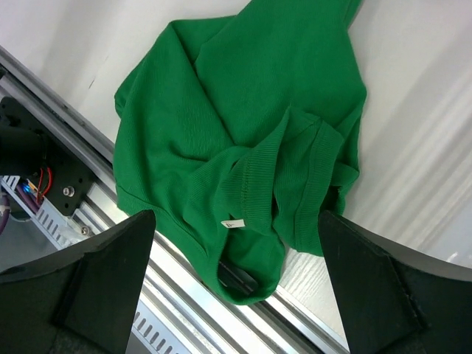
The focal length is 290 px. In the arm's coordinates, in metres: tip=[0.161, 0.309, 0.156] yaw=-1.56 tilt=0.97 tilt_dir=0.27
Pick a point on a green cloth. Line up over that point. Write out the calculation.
Green cloth: pixel (240, 108)
Where the gripper would land: (270, 210)
Offset right in the picture ≈ -0.042 m
Offset up in the picture ≈ 0.095 m
Picture right, in the arm's axes = (cos(yaw), sin(yaw)) = (cos(-1.56), sin(-1.56)) = (0.011, -1.000)
Picture up, in the arm's axes = (-sin(yaw), cos(yaw)) = (1.000, 0.011)
Move = offset right × picture right + offset up × picture up = -0.042 × (0.011, -1.000) + 0.095 × (1.000, 0.011) = (0.095, 0.043) m
Target = tip + move = (0.161, 0.309) + (0.095, 0.043) = (0.256, 0.352) m
Length of the move = √(0.095² + 0.043²) = 0.104 m
Lined up before the move (within 0.02 m)? 0.104 ≥ 0.02, so no
